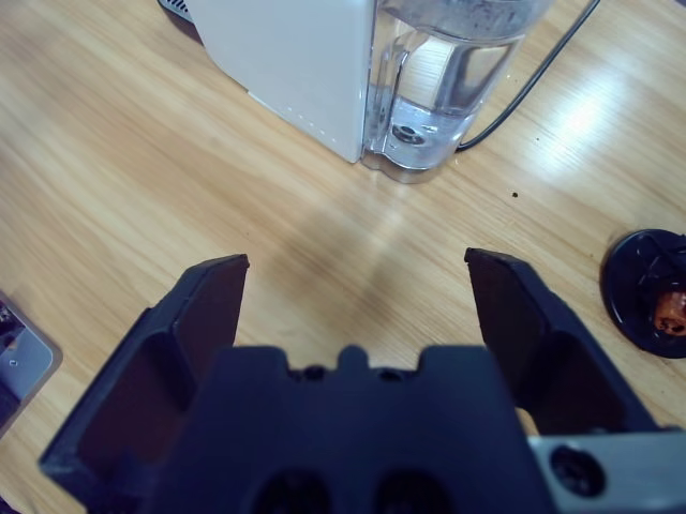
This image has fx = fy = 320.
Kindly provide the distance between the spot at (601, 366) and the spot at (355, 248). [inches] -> 8.5 inches
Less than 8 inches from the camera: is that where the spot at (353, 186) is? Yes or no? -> no
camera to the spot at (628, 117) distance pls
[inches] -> 12.1 inches
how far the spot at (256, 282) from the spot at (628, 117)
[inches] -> 15.3 inches
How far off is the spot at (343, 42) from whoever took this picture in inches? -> 6.9 inches
